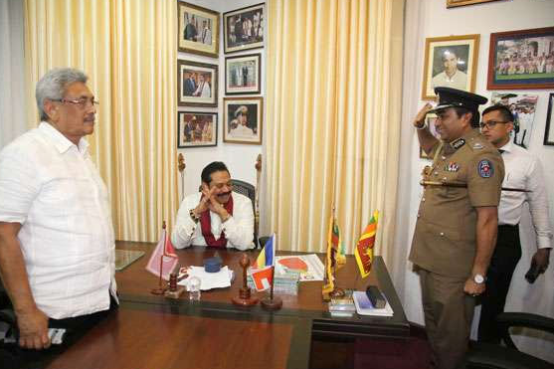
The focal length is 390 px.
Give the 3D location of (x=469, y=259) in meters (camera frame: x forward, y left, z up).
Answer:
(2.08, -1.02, -0.39)

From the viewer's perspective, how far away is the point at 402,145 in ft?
9.85

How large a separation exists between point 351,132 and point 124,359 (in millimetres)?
2372

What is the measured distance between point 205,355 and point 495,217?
1537mm

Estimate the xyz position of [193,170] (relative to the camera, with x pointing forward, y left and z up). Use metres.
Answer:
(3.95, 0.85, 0.14)

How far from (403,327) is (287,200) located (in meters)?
2.00

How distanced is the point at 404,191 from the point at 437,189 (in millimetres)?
855

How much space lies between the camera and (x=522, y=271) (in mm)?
2666

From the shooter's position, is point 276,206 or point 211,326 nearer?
point 211,326

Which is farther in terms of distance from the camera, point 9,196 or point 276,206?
point 276,206

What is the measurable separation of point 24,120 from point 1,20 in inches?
29.2

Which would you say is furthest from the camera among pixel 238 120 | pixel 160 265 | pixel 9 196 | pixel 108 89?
pixel 238 120

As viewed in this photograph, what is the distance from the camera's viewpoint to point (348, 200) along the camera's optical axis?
3.17 m

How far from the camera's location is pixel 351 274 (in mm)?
2034

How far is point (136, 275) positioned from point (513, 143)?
8.17 feet

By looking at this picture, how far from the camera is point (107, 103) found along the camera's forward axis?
3127 millimetres

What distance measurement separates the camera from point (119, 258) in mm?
2209

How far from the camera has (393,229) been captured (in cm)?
306

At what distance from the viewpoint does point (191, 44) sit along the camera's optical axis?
367 cm

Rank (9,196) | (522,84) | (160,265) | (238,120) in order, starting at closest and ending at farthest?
(9,196), (160,265), (522,84), (238,120)

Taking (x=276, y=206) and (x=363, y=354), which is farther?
(x=276, y=206)

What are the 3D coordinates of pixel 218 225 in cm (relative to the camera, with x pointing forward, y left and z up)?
(265, 40, -28)

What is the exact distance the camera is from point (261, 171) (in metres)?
3.63
